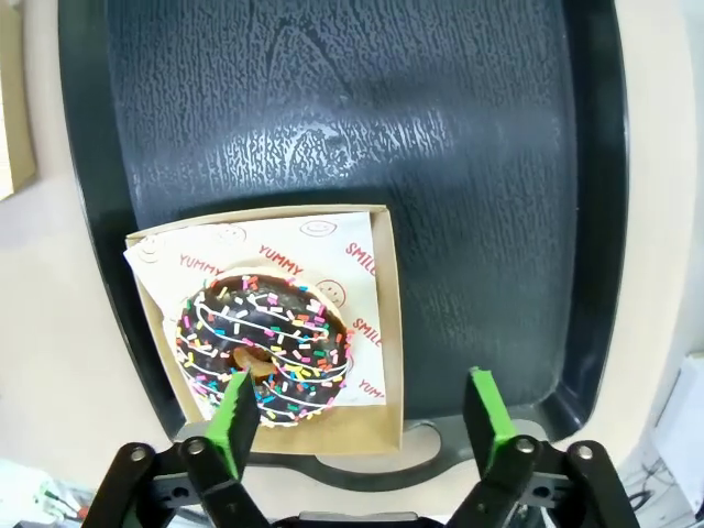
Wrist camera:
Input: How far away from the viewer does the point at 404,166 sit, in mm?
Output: About 192 millimetres
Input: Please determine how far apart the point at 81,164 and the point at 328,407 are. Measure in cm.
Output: About 19.4 centimetres
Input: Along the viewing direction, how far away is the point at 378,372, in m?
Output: About 0.204 metres
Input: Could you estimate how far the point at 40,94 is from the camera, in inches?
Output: About 7.3 inches
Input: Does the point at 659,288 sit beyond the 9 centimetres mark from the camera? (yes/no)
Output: Yes
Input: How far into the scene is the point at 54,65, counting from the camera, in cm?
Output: About 18.0 centimetres
